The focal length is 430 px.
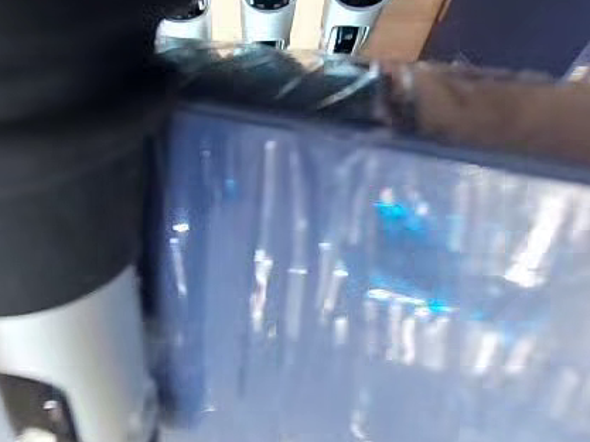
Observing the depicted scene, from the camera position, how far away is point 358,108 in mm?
68

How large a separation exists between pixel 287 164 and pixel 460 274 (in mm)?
32

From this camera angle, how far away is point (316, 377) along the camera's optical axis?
77 millimetres

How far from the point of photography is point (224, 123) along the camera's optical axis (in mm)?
61

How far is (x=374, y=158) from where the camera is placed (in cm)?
6.6

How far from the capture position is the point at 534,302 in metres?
0.073

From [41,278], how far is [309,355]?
0.148 ft

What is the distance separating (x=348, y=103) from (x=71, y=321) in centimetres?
5.3

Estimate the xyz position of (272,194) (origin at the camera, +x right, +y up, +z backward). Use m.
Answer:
(-0.004, 0.004, -0.065)

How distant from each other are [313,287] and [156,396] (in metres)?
0.037

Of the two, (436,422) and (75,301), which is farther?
(436,422)

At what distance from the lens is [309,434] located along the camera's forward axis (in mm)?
84

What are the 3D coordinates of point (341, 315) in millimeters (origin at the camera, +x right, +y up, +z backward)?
(7, -16, -73)

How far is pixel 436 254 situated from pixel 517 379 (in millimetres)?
26

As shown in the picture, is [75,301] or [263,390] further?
[263,390]

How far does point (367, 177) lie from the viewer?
2.64 inches

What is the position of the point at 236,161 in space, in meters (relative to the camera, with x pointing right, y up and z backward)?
(-0.009, 0.009, -0.063)

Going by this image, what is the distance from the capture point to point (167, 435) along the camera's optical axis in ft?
0.269

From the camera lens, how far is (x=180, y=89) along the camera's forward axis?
0.196 feet

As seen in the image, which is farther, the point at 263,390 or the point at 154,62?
the point at 263,390

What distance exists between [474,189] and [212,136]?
39 mm
